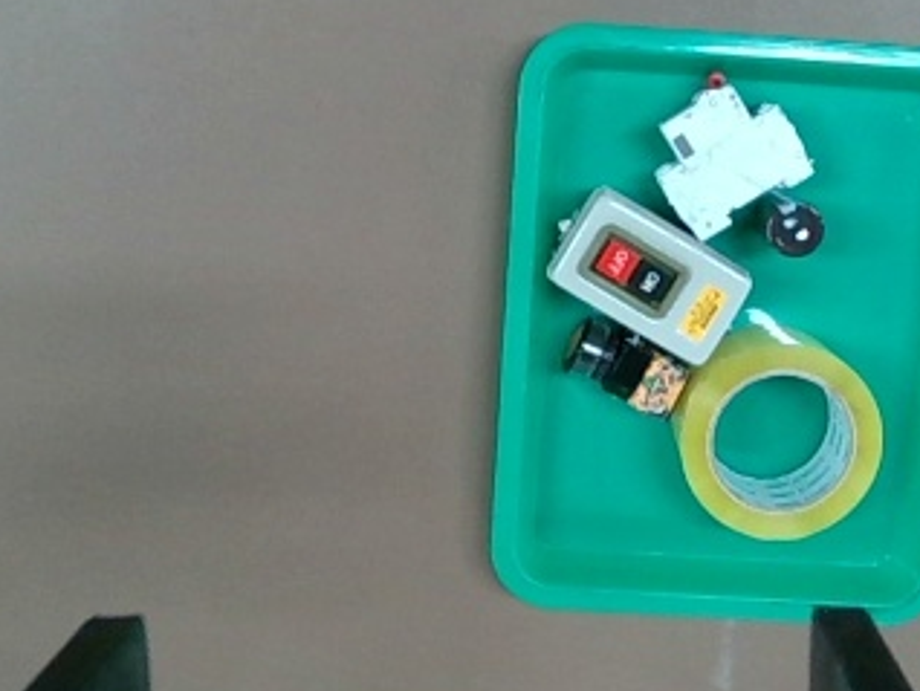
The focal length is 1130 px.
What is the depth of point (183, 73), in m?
0.630
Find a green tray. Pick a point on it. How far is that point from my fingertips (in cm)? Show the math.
Where the fingertips would meet: at (485, 632), depth ~ 16.4 cm
Green tray: at (533, 371), depth ~ 63.2 cm
Ahead = object depth - fingertip depth = 63.2 - 16.4 = 46.8 cm
Right of the fingertips ~ -0.2 cm
Down from the fingertips ~ 2.9 cm
Total distance = sqrt(ahead**2 + right**2 + down**2) = sqrt(46.8**2 + (-0.2)**2 + 2.9**2) = 46.9 cm
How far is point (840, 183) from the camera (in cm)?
64.1
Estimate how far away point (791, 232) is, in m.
0.594
